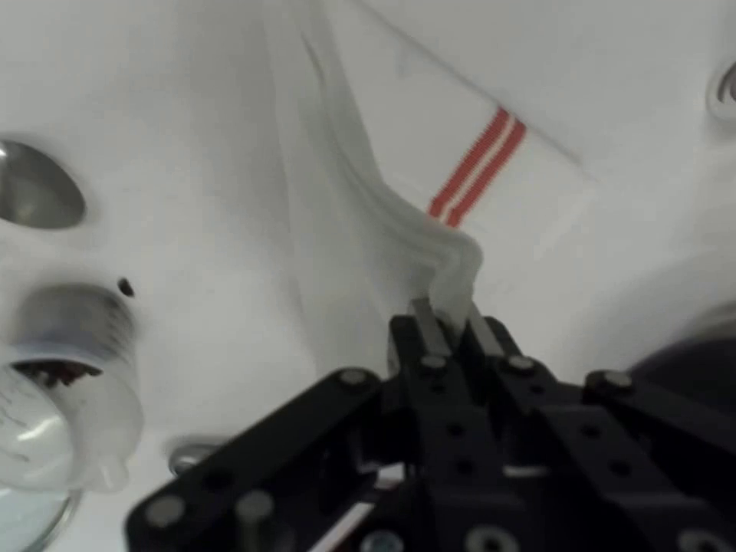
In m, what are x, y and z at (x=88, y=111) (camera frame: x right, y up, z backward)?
(-0.140, 0.082, -0.275)

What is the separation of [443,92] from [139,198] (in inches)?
7.11

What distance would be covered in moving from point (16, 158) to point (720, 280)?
0.517 metres

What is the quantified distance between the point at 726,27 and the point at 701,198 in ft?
0.407

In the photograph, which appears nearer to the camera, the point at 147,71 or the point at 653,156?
the point at 147,71

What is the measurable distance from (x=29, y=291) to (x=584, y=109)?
347 millimetres

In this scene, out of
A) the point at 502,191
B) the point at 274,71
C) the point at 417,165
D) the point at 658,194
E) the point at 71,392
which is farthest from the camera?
the point at 658,194

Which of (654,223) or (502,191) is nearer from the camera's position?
(502,191)

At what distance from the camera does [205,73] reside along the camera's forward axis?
28.2 centimetres

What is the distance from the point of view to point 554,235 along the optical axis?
0.403 m

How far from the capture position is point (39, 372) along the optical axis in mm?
257

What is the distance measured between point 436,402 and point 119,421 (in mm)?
217

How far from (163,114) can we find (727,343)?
19.66 inches

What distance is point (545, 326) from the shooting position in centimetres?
44.6

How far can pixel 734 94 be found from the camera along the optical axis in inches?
14.17

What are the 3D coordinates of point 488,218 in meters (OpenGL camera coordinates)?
(0.079, 0.038, -0.376)

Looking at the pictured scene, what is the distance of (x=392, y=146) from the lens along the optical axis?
330mm

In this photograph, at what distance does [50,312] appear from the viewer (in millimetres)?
288

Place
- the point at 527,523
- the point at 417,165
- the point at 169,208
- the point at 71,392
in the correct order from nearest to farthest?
1. the point at 527,523
2. the point at 71,392
3. the point at 169,208
4. the point at 417,165

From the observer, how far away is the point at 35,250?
300mm

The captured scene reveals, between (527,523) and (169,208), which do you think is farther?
(169,208)

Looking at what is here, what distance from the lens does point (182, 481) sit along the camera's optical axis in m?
0.091

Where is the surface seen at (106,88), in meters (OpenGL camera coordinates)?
(-0.129, 0.093, -0.272)
